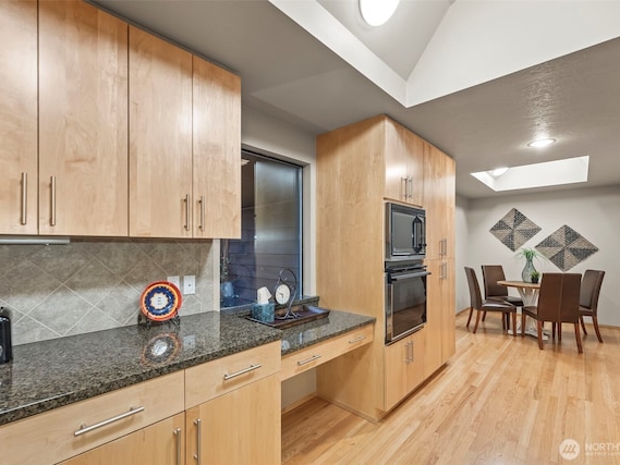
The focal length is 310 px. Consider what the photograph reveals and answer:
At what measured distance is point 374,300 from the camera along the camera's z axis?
7.67 feet

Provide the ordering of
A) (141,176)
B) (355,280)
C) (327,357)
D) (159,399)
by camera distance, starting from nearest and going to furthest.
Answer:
(159,399), (141,176), (327,357), (355,280)

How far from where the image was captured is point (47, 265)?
1.42m

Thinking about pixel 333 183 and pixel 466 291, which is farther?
pixel 466 291

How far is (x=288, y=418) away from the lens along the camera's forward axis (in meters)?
2.40

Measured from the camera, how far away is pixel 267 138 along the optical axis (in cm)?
243

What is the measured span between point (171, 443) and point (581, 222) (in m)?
6.50

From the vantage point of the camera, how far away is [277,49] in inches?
61.4

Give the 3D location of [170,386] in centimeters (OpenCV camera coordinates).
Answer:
(-53, 58, 116)

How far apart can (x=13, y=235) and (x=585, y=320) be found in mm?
7176

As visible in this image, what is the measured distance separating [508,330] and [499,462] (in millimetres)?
3261

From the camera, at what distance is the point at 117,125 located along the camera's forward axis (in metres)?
1.32

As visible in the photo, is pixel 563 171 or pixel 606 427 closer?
pixel 606 427

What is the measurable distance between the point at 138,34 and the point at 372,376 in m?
2.55

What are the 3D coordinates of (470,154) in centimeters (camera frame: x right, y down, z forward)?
(173, -85, 331)

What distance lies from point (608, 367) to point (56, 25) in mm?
5204

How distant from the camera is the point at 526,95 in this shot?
6.55ft

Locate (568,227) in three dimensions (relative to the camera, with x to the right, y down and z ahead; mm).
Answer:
(4407, -94, 5219)

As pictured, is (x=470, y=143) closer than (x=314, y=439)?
No

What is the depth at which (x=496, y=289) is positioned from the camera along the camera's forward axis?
5.23 metres

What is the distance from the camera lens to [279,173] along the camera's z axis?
270 centimetres

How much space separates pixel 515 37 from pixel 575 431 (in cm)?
269

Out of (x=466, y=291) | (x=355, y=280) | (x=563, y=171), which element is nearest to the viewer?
(x=355, y=280)
